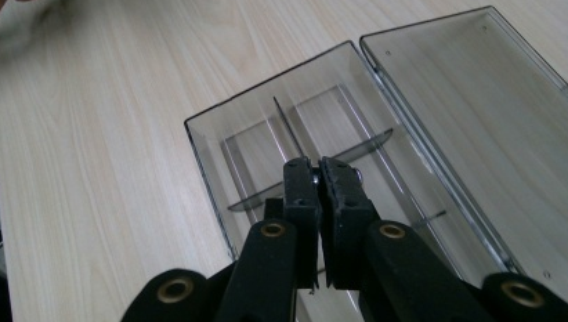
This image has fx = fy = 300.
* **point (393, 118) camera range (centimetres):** 21.8
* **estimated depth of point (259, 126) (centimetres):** 23.7
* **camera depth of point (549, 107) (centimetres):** 20.4
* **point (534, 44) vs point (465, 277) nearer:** point (465, 277)
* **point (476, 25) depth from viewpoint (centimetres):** 23.1
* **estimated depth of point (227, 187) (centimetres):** 22.6
